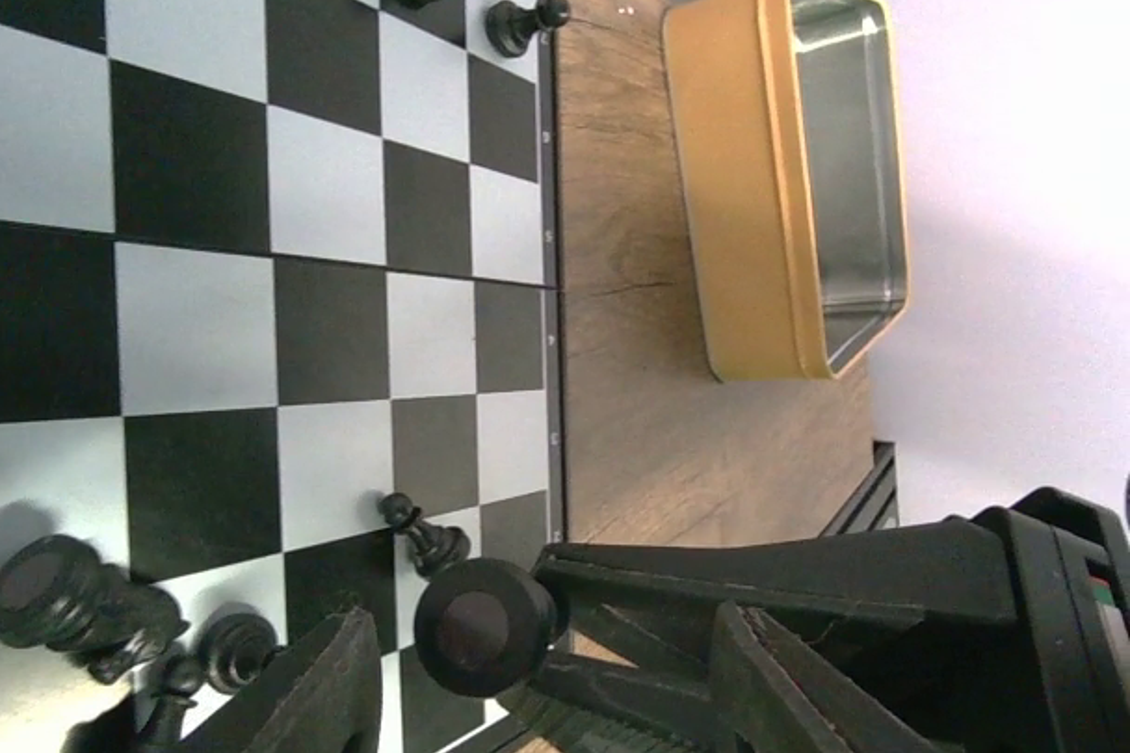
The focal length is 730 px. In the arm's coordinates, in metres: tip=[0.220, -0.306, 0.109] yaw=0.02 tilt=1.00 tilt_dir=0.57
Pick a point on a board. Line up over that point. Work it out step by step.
Board: pixel (251, 274)
Where the gripper would land: (448, 628)
Gap right in the picture ~ 0.007 m (measured in the arm's xy plane; from this camera angle, the point appears left of the landing spot)
Gap up in the picture ~ 0.061 m
Picture right, in the arm's axes = (cos(yaw), sin(yaw)) = (cos(0.02), sin(0.02)) = (1.000, 0.020)
Picture up, in the arm's axes = (-sin(yaw), cos(yaw)) = (-0.020, 1.000)
Move = gap right * picture right + gap up * picture up = 0.007 * (1.000, 0.020) + 0.061 * (-0.020, 1.000) = (0.006, 0.061) m
New position = tip + move = (0.220, -0.306) + (0.006, 0.061) = (0.226, -0.245) m
Length of the move = sqrt(0.006**2 + 0.061**2) = 0.061 m
Already lined up (within 0.02 m)? 0.061 >= 0.02, so no
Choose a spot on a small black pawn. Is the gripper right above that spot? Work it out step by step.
Small black pawn: pixel (512, 26)
Where the gripper would land: (448, 628)
Gap right in the picture ~ 0.084 m
Gap up in the picture ~ 0.142 m
Picture right, in the arm's axes = (cos(yaw), sin(yaw)) = (cos(0.02), sin(0.02)) = (1.000, 0.020)
Picture up, in the arm's axes = (-sin(yaw), cos(yaw)) = (-0.020, 1.000)
Move = gap right * picture right + gap up * picture up = 0.084 * (1.000, 0.020) + 0.142 * (-0.020, 1.000) = (0.081, 0.144) m
New position = tip + move = (0.220, -0.306) + (0.081, 0.144) = (0.301, -0.162) m
Length of the move = sqrt(0.081**2 + 0.144**2) = 0.165 m
Lined up (within 0.02 m)? 0.165 >= 0.02, so no
